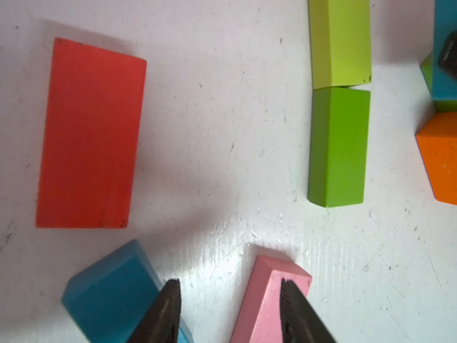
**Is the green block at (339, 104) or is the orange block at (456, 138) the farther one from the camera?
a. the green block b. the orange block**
b.

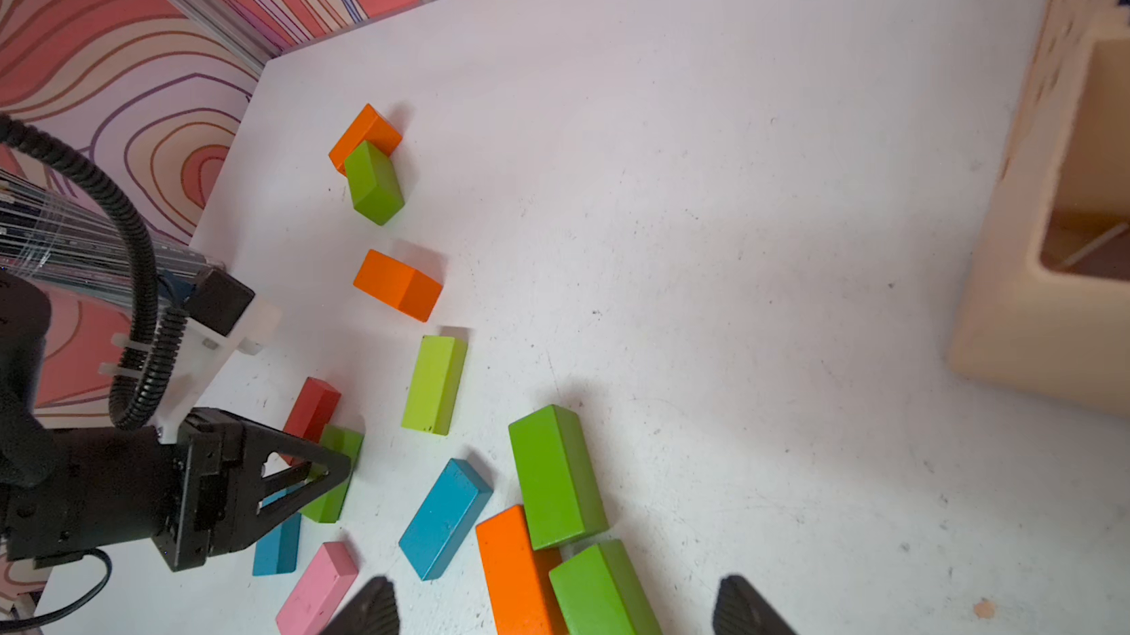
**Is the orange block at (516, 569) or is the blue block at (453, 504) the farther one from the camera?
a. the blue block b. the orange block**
a.

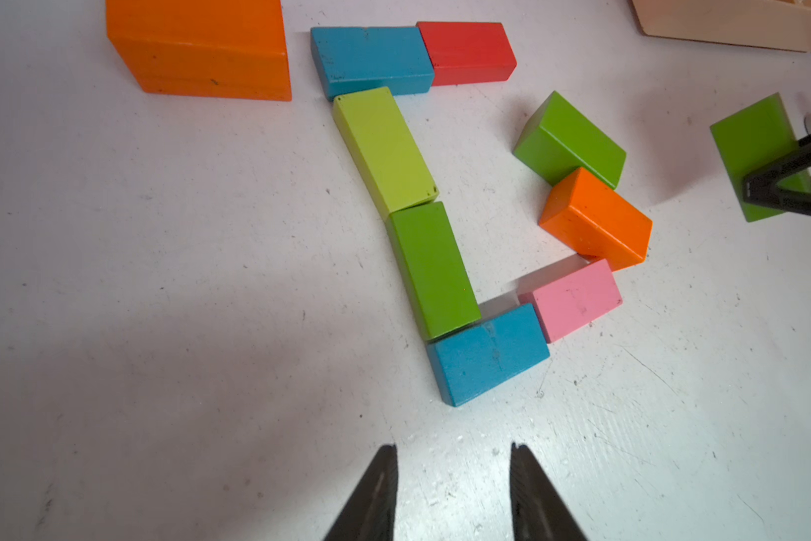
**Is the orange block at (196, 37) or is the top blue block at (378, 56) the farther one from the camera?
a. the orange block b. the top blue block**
b.

